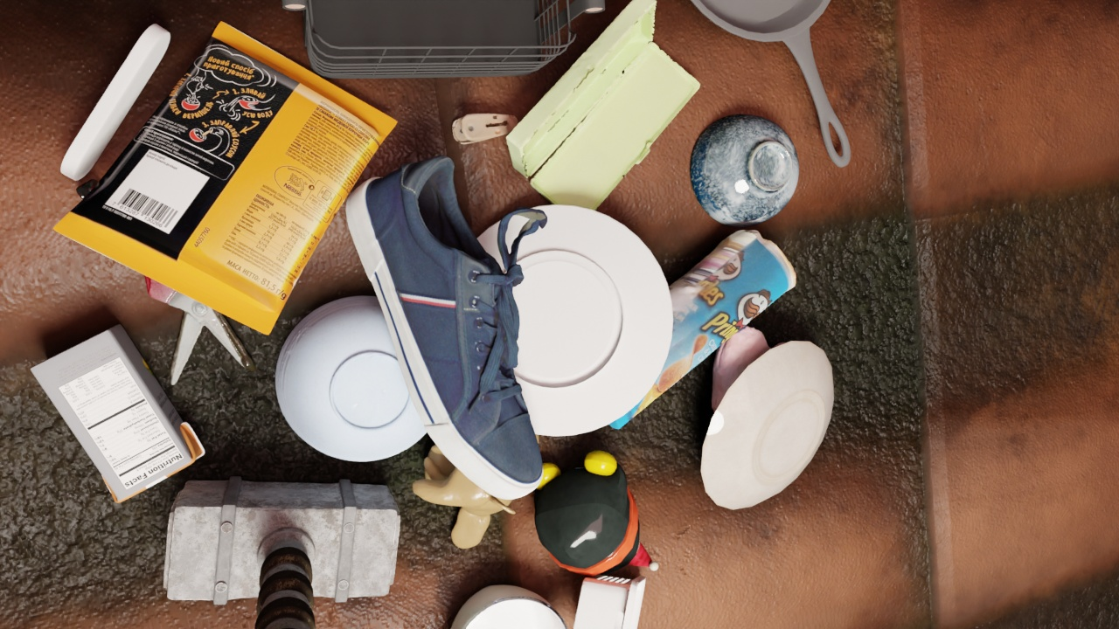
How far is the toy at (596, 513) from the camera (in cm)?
75.7
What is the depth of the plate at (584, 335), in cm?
71.7
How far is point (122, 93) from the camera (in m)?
0.61
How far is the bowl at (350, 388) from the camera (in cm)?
68.5
